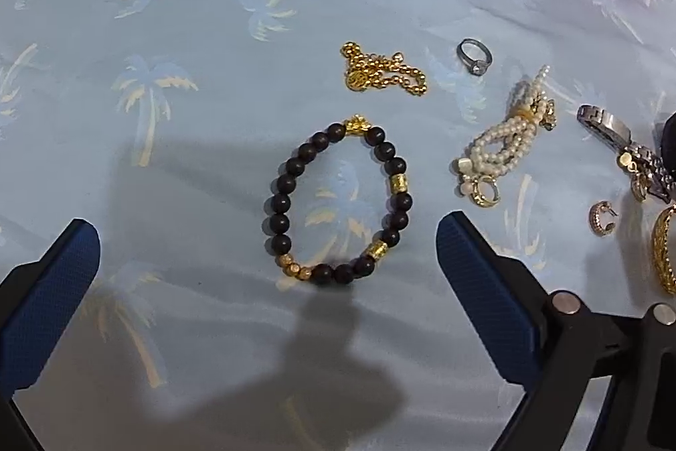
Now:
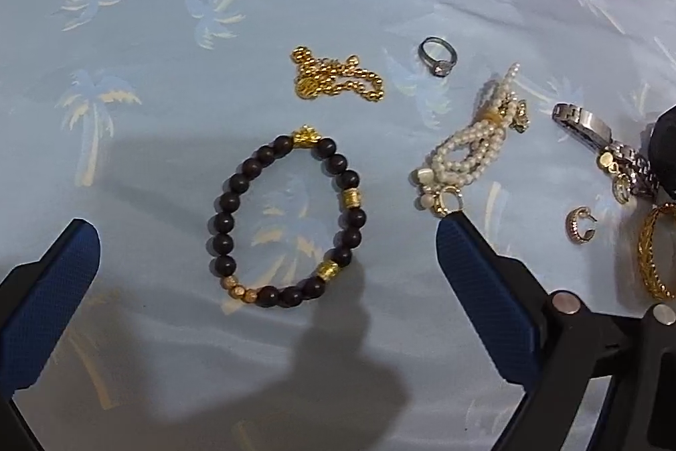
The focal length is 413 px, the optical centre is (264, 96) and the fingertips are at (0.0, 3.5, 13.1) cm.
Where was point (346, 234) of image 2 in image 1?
[393, 217]
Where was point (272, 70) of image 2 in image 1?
[323, 63]
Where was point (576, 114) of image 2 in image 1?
[599, 115]
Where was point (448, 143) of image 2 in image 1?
[485, 136]
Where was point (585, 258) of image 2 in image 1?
[606, 249]
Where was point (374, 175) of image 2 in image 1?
[419, 163]
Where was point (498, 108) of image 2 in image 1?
[530, 105]
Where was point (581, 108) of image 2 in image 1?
[603, 110]
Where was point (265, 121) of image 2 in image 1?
[316, 110]
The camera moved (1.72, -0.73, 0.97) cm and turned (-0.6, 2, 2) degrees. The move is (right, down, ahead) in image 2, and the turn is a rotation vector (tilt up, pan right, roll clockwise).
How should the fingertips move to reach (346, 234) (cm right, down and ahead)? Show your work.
In image 1: (393, 217)
Lens distortion: too large to triangulate
Depth by eye ~ 14.8 cm
Right of the camera ~ 3.1 cm
Down from the camera ~ 5.2 cm
Offset = (right, down, depth) - fingertips = (3.1, 5.2, 14.8) - (0.0, 3.5, 13.1) = (3.1, 1.7, 1.7) cm
Between the fingers? no
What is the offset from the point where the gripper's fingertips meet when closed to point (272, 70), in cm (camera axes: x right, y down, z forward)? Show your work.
In image 1: (323, 63)
Lens distortion: small
Without the rotation = (323, 63) rotated by (0.6, -2, -2) degrees = (307, 57)
Shift in x = 307 - 272 = 35 px
Pixels from centre = 307 - 264 = 43 px
Depth = (focal length * move right - pixels from centre * move ahead) / shift = (413 * 1.72 - 43 * 0.97) / 35 = (710.36 - 41.71) / 35 = 668.65 / 35 = 19.1 cm
Right of the camera = (x - centre x) * depth / focal length = (272 - 264) * 19.1 / 413 = 0.4 cm
Down from the camera = (y - centre y) * depth / focal length = (70 - 96) * 19.1 / 413 = -1.2 cm
Offset = (right, down, depth) - fingertips = (0.4, -1.2, 19.1) - (0.0, 3.5, 13.1) = (0.4, -4.7, 6.0) cm
Between the fingers? no
